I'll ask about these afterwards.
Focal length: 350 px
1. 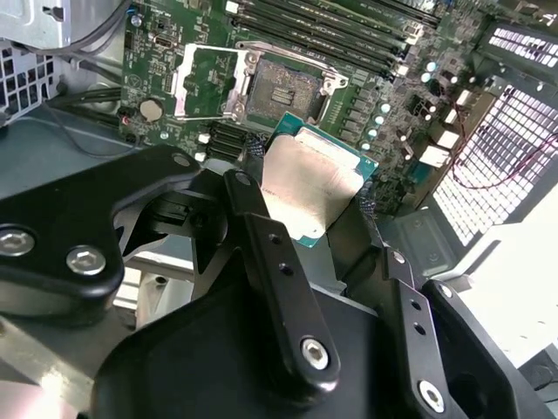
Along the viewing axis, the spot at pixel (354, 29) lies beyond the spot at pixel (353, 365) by 21 cm.
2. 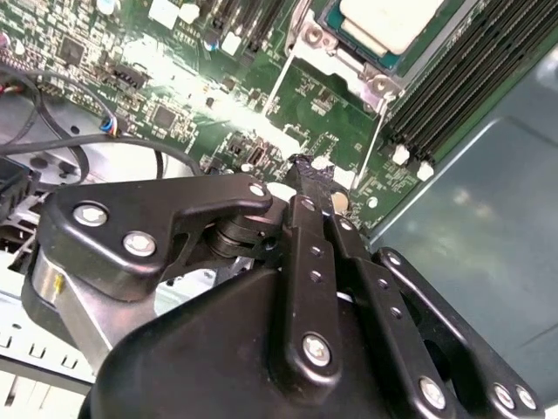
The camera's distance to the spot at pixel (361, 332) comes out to 8 cm.
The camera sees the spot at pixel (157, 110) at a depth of 21 cm.
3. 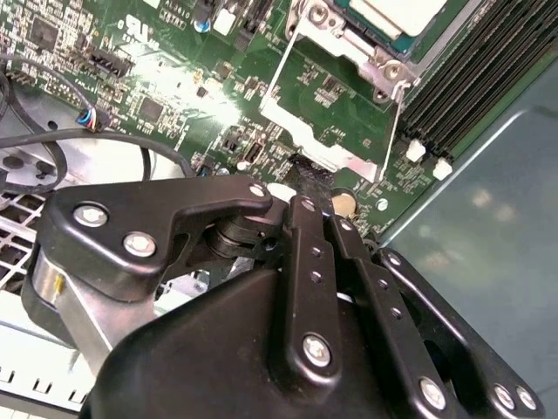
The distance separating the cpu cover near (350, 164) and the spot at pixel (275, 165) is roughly 4 cm.
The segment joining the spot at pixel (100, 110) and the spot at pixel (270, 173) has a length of 10 cm.
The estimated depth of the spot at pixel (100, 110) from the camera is 19 cm.
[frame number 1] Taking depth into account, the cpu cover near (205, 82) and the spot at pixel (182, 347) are 29 cm apart.
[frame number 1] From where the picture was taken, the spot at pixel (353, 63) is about 30 cm away.
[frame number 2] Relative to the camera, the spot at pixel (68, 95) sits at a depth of 20 cm.
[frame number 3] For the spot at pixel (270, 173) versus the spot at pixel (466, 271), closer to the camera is the spot at pixel (466, 271).
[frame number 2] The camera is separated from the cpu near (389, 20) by 17 cm.
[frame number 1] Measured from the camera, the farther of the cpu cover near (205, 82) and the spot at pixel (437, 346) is the cpu cover near (205, 82).
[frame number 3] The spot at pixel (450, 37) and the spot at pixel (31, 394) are 29 cm apart.
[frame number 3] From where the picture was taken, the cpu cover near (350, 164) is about 20 cm away.
